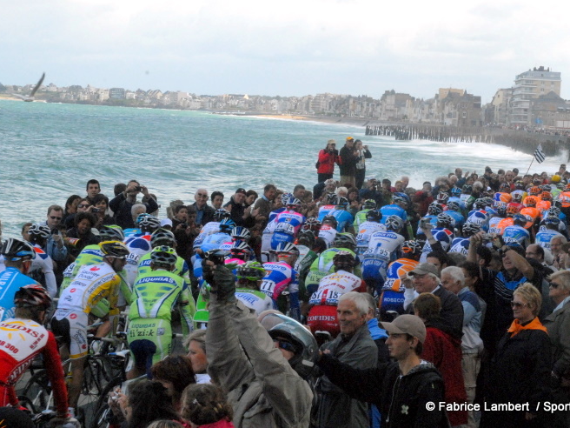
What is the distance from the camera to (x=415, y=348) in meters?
4.95

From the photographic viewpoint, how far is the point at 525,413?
19.2 ft

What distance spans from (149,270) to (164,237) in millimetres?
1130

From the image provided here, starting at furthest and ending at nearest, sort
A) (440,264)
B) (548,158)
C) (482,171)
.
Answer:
(548,158)
(482,171)
(440,264)

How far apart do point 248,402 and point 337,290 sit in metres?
2.95

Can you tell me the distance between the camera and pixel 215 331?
4.29 meters

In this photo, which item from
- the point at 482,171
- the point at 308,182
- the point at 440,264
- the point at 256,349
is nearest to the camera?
the point at 256,349

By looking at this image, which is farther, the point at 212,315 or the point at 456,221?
the point at 456,221

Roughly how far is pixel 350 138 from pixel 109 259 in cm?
1383

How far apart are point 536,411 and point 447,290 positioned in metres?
1.17

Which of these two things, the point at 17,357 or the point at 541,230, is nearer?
the point at 17,357

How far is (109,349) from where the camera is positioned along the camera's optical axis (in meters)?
7.86

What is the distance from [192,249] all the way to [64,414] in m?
6.62

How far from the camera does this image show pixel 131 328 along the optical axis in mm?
6916

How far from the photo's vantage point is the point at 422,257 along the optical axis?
10.1 metres

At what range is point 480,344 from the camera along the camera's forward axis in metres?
7.37

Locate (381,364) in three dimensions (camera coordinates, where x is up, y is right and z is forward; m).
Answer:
(-1.02, 0.66, 5.50)

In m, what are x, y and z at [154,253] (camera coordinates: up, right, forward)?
(-0.36, -1.18, 7.36)

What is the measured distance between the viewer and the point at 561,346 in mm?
6858

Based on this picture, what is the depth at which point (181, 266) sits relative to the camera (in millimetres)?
8195

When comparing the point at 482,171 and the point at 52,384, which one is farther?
the point at 482,171

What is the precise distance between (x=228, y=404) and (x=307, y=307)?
16.1 ft

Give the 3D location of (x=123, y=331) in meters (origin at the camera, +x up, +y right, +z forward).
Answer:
(-1.25, -1.73, 8.78)
